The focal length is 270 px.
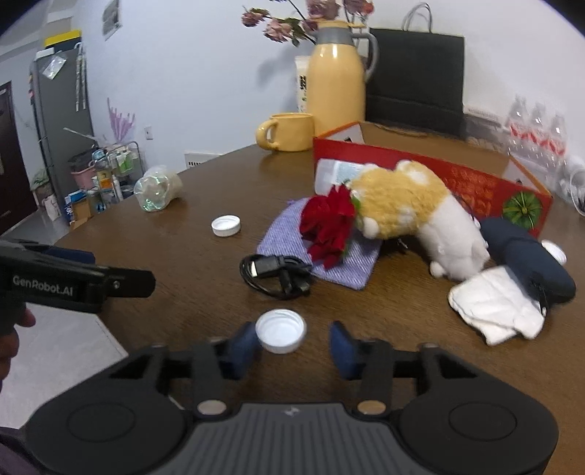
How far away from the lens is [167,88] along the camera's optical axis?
1.090 meters

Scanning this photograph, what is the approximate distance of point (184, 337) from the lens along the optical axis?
0.171 meters

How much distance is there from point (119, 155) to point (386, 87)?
5.015 ft

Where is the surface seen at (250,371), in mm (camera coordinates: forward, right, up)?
(150, -25, -64)

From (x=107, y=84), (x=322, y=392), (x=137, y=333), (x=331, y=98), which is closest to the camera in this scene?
(x=322, y=392)

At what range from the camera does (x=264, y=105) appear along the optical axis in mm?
883

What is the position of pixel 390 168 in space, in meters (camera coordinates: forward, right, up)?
(0.301, 0.119, 0.116)

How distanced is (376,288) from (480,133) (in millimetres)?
547

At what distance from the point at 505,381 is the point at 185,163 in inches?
59.61

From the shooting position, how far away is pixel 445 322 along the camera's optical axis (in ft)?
0.563

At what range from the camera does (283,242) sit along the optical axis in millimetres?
231

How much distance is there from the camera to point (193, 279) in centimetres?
21.9

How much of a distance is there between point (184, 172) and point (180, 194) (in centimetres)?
12.0

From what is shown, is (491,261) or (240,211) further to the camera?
(240,211)

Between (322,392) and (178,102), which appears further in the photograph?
(178,102)

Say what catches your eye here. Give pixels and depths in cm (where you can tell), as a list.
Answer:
- white bottle cap (281,330): 16.5 cm
- purple pouch (358,268): 20.8 cm
- coiled black cable (275,274)
- red rose (328,227): 18.9 cm

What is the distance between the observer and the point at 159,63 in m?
1.020

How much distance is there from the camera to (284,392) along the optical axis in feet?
0.458
